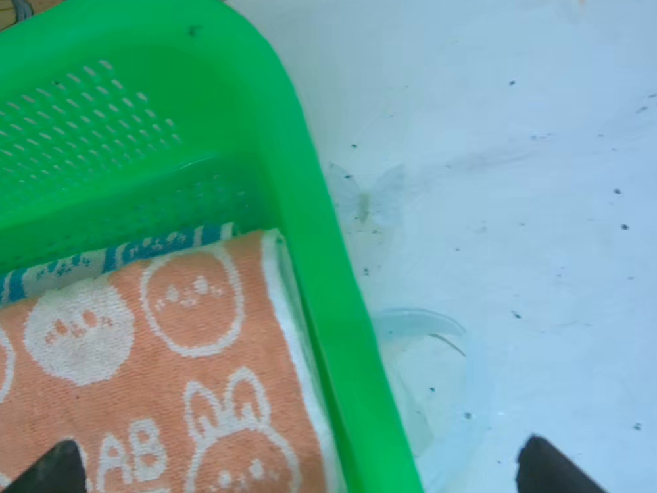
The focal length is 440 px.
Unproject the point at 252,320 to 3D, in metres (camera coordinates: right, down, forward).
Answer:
(-0.031, 0.027, 0.180)

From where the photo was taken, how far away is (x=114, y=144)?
21.4 centimetres

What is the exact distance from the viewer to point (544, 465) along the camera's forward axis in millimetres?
92

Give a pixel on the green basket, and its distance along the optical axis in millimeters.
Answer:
[165, 39], 150 millimeters

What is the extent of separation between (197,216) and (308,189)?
12.0 centimetres

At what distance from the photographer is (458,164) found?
0.226m

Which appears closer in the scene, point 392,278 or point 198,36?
point 198,36

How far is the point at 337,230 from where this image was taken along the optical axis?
0.136 meters

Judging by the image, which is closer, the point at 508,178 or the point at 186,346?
the point at 186,346

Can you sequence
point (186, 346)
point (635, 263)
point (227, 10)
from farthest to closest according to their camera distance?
point (635, 263)
point (186, 346)
point (227, 10)

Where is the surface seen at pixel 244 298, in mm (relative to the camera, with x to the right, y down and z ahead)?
(-34, 19, 178)

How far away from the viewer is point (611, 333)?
0.215 metres

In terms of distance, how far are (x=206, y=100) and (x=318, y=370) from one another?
0.380ft

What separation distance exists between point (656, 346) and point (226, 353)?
193 mm

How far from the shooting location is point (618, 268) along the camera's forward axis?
215 millimetres

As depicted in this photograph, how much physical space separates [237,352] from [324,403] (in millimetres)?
41

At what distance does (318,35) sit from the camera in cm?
23.7

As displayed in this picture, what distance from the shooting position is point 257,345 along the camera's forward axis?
18.4 centimetres

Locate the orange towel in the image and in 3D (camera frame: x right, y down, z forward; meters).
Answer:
[70,423], at (-0.117, 0.074, 0.199)
